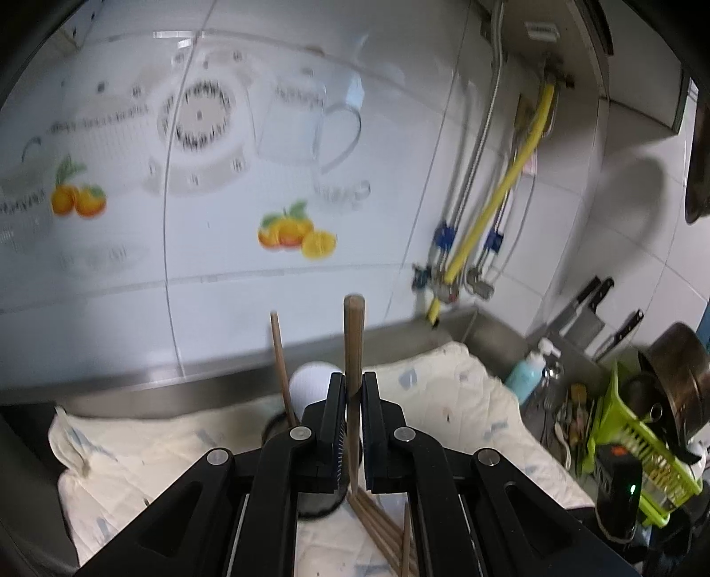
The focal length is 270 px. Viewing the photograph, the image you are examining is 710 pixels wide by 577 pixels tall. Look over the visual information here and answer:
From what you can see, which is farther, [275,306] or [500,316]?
[500,316]

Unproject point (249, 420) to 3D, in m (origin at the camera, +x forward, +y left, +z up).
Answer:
(0.337, 0.148, -0.156)

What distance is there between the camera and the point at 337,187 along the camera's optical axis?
288mm

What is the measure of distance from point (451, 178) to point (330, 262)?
240 mm

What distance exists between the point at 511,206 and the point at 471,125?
0.242 metres

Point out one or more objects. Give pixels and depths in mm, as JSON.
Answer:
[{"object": "single wooden chopstick", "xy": [354, 355], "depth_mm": 109}, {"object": "blue soap bottle", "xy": [528, 371], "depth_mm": 497}]

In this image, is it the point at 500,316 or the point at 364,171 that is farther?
the point at 500,316

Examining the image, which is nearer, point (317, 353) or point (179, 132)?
point (179, 132)

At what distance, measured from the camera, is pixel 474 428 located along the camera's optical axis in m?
0.439

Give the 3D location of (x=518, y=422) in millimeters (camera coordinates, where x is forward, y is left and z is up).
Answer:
(457, -335, -236)

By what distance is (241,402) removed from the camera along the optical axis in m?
0.331

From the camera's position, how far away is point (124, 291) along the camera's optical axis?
199 mm

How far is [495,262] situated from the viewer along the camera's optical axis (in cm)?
60.3

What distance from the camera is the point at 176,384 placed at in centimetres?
25.9

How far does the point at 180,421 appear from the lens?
275 mm

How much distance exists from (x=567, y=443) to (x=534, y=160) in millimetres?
628

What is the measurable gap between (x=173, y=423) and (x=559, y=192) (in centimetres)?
80.0

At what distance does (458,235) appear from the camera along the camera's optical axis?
46.4cm
